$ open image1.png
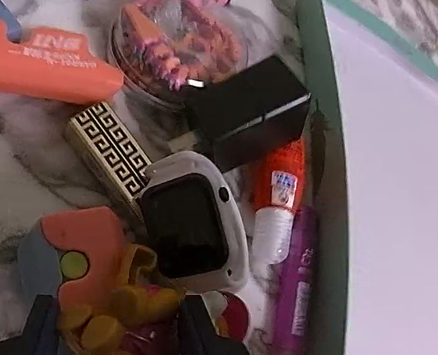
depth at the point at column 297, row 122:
0.19 m
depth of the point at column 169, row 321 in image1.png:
0.11 m
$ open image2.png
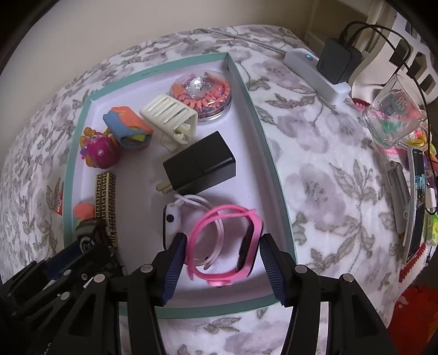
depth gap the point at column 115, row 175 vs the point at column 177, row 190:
0.04 m
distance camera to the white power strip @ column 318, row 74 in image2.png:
0.17 m
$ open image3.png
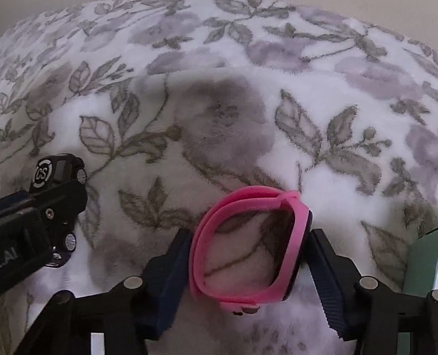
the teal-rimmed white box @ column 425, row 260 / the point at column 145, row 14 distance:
0.34 m
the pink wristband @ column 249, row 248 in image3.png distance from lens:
0.12 m
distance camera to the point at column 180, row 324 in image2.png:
0.13 m
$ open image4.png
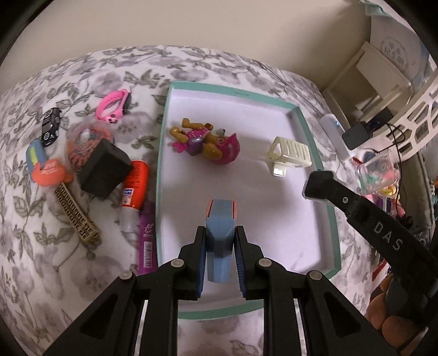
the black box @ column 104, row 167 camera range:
0.13 m
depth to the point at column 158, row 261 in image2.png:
0.08 m
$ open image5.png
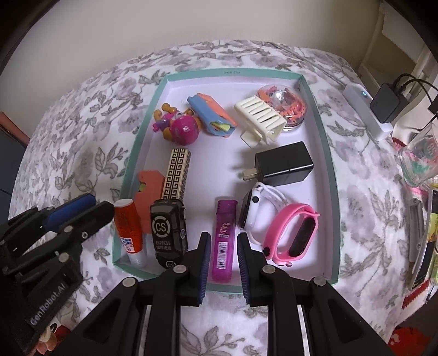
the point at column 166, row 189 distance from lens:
0.17 m
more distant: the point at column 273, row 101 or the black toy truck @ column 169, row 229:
the point at column 273, row 101
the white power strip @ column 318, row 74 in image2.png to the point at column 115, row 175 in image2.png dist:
0.31 m
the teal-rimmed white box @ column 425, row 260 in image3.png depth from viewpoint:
0.08 m
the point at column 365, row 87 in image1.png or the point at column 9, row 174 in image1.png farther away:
the point at column 365, row 87 in image1.png
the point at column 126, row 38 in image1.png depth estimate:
0.18 m
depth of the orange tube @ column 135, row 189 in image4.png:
0.16 m
